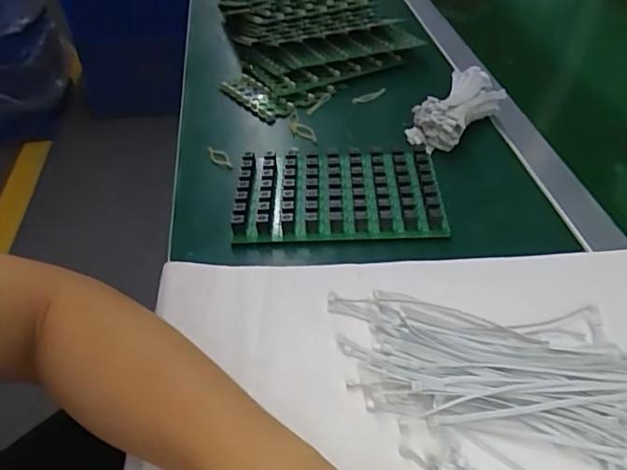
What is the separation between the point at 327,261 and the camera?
0.445 meters

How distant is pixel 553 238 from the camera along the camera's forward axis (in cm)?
43.9

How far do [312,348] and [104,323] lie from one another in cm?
14.3

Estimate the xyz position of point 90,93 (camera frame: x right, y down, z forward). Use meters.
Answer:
(-0.798, -0.507, 1.869)

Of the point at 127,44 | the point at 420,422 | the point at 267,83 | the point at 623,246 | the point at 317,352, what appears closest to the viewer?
the point at 420,422

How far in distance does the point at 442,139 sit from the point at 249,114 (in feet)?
0.760

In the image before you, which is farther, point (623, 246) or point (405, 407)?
point (623, 246)

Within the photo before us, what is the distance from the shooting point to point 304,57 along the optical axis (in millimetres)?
667

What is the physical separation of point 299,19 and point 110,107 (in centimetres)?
134.9

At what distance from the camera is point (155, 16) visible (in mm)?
1587

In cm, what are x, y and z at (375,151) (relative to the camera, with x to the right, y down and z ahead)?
(6.2, -8.3, 51.8)

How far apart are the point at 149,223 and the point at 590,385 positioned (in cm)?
175.2

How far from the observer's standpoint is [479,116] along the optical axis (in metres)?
0.573

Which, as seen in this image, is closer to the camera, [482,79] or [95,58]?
[482,79]

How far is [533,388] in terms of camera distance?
33.2 centimetres

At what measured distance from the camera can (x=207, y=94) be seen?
2.159 ft

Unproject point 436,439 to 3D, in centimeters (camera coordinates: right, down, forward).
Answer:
(7.6, 12.7, 32.3)

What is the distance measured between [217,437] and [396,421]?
0.122m

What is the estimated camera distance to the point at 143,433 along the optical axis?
289 mm

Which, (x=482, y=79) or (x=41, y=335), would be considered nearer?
(x=41, y=335)

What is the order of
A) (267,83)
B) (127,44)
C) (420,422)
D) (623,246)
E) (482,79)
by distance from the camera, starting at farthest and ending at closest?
1. (127,44)
2. (267,83)
3. (482,79)
4. (623,246)
5. (420,422)

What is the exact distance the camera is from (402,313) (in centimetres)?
38.4

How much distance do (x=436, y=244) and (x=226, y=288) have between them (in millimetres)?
181
